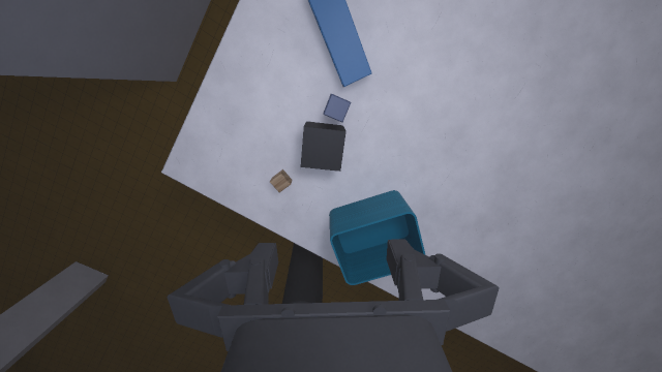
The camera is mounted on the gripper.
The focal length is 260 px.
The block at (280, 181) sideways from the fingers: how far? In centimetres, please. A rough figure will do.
left: 8 centimetres
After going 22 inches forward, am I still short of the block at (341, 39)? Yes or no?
no
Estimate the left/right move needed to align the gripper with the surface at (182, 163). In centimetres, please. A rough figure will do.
left: 25 centimetres
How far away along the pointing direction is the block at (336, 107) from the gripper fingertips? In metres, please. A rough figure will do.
0.28 metres
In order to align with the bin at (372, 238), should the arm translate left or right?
right
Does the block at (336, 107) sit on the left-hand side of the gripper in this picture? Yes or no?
no
